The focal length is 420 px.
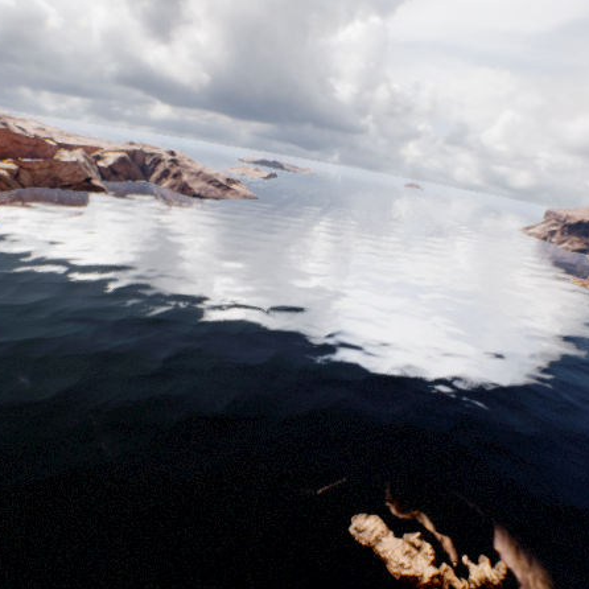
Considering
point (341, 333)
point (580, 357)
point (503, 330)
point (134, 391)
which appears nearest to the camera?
point (134, 391)

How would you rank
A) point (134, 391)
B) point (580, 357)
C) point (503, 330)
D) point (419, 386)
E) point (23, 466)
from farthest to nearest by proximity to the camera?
point (503, 330), point (580, 357), point (419, 386), point (134, 391), point (23, 466)

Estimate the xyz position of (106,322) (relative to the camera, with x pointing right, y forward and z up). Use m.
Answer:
(-20.96, 47.32, -3.34)

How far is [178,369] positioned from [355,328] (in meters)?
25.8

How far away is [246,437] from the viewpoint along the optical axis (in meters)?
32.6

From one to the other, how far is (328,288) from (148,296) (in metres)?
29.2

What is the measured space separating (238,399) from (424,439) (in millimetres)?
16861

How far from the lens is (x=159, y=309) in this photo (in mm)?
52807

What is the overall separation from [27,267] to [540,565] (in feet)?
216

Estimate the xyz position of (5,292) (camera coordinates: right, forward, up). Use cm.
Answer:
(-3413, 5069, 3)

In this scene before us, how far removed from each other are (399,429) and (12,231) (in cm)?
7115

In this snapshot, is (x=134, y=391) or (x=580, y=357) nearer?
(x=134, y=391)

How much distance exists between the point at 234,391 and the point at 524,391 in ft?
109

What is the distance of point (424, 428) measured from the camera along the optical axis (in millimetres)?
37461

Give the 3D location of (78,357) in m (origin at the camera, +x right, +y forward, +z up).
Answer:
(-20.43, 39.86, -6.07)

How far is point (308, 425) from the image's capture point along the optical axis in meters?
35.2

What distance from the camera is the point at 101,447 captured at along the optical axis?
1153 inches

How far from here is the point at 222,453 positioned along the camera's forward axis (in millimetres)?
30506

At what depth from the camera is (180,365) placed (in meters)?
41.3

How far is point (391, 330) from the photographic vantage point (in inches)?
2297

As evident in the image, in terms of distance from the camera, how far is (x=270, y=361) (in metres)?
44.9

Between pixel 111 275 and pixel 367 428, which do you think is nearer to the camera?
pixel 367 428

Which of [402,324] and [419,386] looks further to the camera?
[402,324]
